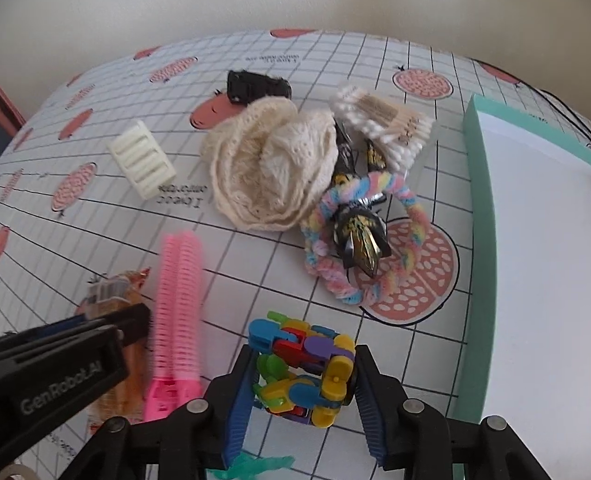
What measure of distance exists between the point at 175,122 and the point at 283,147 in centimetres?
17.4

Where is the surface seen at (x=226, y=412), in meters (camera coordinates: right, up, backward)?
(-0.020, -0.048, -0.069)

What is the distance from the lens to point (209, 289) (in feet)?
0.522

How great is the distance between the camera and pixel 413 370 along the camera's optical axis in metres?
0.125

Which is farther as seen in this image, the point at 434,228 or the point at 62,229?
the point at 62,229

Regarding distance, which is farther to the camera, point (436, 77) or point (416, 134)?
point (436, 77)

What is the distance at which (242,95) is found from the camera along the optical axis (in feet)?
0.729

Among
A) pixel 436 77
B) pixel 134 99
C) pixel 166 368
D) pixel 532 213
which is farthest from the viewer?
pixel 134 99

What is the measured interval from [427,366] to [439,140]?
0.169 meters

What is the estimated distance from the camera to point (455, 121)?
209 millimetres

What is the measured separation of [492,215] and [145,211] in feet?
0.752

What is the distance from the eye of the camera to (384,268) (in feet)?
0.504

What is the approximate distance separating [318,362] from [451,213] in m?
0.132

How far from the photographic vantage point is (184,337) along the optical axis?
12.5cm

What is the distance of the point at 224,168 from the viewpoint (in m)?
0.163

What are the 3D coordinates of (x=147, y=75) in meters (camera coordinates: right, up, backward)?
(-0.219, 0.254, -0.336)

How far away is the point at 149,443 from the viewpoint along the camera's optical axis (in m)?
0.056

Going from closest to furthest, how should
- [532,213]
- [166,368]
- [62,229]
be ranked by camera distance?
[166,368]
[532,213]
[62,229]

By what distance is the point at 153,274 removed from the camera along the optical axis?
0.552 feet

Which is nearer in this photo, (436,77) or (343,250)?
(343,250)

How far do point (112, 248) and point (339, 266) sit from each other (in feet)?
0.544

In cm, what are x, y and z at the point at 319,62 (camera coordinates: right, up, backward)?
(2.5, 19.7, -27.2)

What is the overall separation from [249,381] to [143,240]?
0.137m
